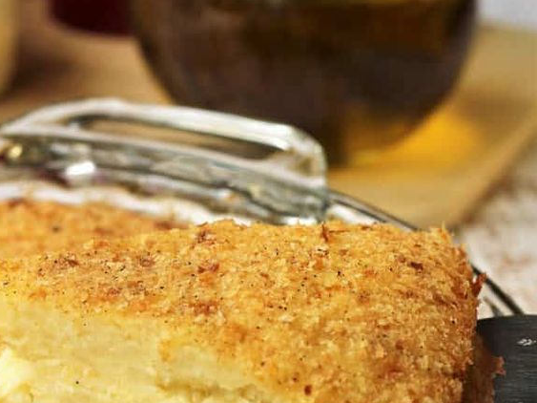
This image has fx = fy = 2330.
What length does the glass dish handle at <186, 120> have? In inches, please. Approx. 3.6 inches
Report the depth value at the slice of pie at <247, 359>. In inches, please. Approx. 20.0 inches
